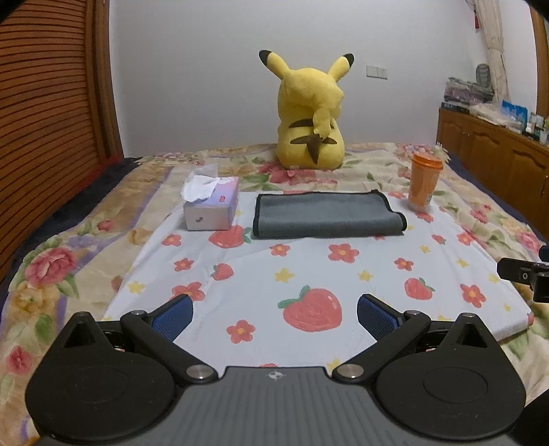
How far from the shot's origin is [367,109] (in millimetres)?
1657

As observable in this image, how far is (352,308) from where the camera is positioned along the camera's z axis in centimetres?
32.4

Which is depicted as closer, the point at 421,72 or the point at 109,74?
the point at 109,74

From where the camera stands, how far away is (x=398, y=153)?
1.017m

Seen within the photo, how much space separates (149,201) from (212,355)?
523mm

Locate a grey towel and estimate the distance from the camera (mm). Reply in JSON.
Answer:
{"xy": [326, 214], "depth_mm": 520}

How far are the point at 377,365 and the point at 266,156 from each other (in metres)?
0.972

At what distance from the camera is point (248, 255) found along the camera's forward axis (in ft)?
1.401

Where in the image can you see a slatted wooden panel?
(45, 120)

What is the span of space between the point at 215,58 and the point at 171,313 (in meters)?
1.866

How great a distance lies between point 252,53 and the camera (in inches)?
55.73

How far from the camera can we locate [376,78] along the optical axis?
1.512 m

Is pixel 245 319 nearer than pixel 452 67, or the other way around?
pixel 245 319

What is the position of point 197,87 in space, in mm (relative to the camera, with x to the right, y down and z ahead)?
(-571, -1065, 1528)

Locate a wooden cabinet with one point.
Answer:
(498,151)

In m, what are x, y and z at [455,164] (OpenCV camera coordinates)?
(0.822, -0.336, 0.934)

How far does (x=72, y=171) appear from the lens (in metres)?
0.612

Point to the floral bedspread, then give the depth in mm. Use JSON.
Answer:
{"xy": [69, 261], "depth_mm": 365}

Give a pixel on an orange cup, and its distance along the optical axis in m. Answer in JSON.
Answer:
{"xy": [424, 182], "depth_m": 0.515}

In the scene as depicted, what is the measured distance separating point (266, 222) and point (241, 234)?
0.177 ft

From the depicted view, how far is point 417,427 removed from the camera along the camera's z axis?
3.5 centimetres

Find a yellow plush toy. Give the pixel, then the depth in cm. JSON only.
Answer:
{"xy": [309, 113], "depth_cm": 75.7}

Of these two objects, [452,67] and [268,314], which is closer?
[268,314]
